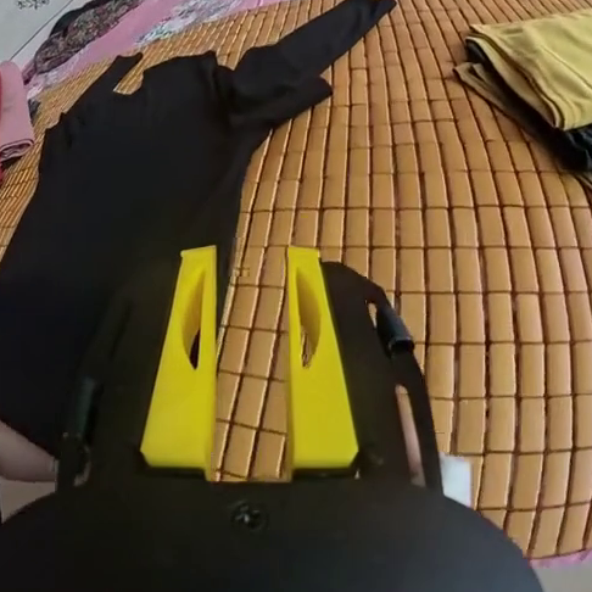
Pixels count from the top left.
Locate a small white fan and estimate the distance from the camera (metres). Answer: Not in this picture.
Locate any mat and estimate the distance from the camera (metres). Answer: (518, 261), 0.232m
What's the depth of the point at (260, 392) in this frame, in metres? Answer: 0.250
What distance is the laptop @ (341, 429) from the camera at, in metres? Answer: Laptop not found.
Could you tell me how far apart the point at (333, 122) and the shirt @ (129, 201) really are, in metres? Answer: 0.256
